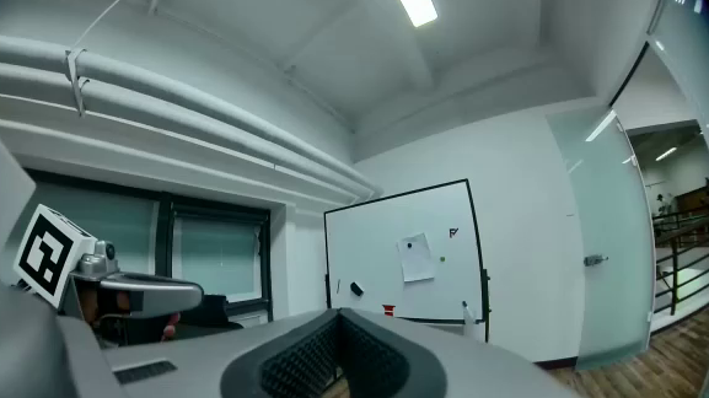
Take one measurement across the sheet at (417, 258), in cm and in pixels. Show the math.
Actual size ≈ 30.5 cm
Endpoints: (413, 236), (421, 280)
Apparent size = sqrt((421 - 413)^2 + (280 - 236)^2) = 45 px
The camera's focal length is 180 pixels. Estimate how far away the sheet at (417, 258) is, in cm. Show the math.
Depth = focal length * actual size / apparent size = 180 * 30.5 / 45 = 122.0 cm
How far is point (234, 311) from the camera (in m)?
1.331
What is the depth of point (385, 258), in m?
1.331
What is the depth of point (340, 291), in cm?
151.7
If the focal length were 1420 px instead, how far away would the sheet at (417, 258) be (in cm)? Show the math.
Depth = focal length * actual size / apparent size = 1420 * 30.5 / 45 = 962.4 cm
